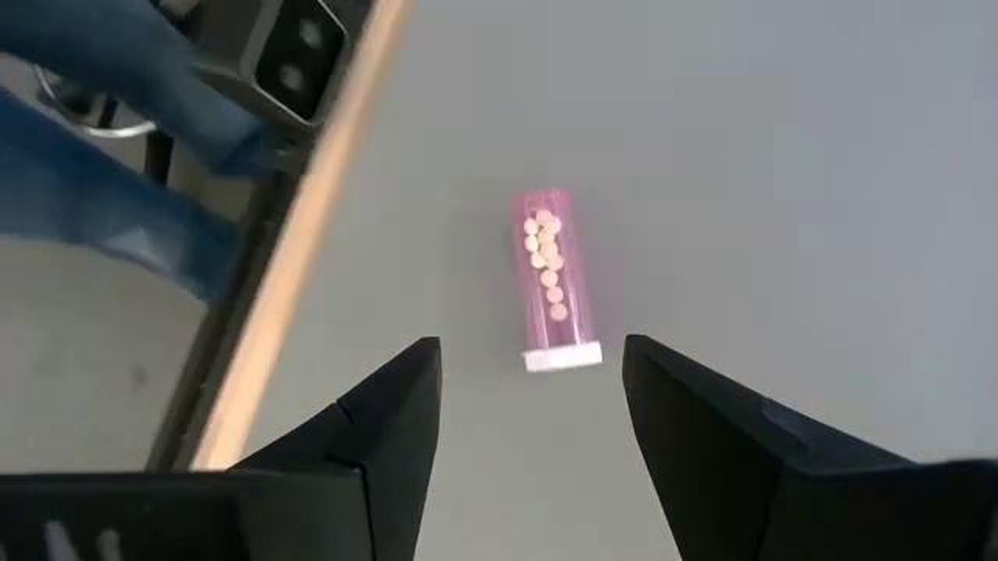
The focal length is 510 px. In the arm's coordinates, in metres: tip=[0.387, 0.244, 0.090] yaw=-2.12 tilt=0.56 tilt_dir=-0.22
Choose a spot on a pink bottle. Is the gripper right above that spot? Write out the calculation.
Pink bottle: pixel (563, 345)
Where the gripper would land: (568, 364)
Gap right in the image ≈ -0.002 m
Gap up in the image ≈ 0.008 m
Image right, in the arm's axes = (cos(yaw), sin(yaw)) = (cos(-2.12), sin(-2.12)) = (-0.522, -0.853)
Image up, in the arm's axes = (-sin(yaw), cos(yaw)) = (0.853, -0.522)
Move = gap right · image right + gap up · image up = -0.002 · (-0.522, -0.853) + 0.008 · (0.853, -0.522) = (0.008, -0.002) m
New position = tip + move = (0.387, 0.244) + (0.008, -0.002) = (0.395, 0.242) m
Distance to move = √(0.008² + (-0.002)²) = 0.008 m
Lined up (within 0.02 m)? 0.008 < 0.02, so yes
